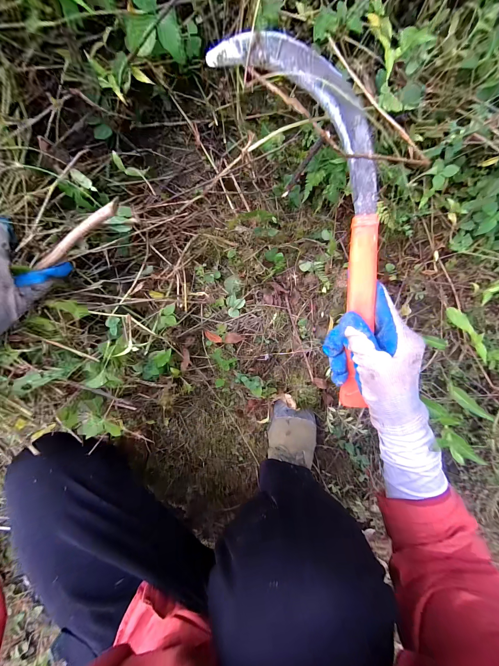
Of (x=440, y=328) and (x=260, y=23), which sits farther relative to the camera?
(x=440, y=328)

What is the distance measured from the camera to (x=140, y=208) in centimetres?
39.0

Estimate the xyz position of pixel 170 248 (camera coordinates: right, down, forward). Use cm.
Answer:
(-12.5, -13.4, 41.4)

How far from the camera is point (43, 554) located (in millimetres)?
314

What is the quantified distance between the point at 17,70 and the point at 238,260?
0.34 metres

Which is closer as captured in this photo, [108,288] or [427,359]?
[108,288]

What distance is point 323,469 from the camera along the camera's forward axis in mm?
508

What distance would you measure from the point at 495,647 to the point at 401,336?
8.76 inches

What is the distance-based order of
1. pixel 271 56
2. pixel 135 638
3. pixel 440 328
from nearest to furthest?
pixel 271 56 → pixel 135 638 → pixel 440 328

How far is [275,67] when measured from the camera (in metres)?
0.21

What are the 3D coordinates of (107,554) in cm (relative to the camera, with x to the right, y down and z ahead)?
(-17.1, 26.7, 31.5)

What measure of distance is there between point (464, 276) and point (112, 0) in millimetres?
642

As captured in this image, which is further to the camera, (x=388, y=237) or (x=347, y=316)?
(x=388, y=237)

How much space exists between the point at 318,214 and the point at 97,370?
0.43m

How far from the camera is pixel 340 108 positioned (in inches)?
8.48

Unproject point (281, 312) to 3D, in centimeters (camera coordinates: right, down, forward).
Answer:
(5.3, -3.4, 43.1)

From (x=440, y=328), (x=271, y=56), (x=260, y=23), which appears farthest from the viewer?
(x=440, y=328)

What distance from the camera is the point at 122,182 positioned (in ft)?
1.28

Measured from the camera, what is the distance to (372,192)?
0.753ft

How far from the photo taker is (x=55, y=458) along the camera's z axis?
35.6 centimetres

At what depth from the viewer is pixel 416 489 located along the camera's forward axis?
25.9 cm

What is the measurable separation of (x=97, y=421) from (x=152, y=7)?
46.8 cm

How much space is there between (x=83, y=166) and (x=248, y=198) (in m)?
0.24
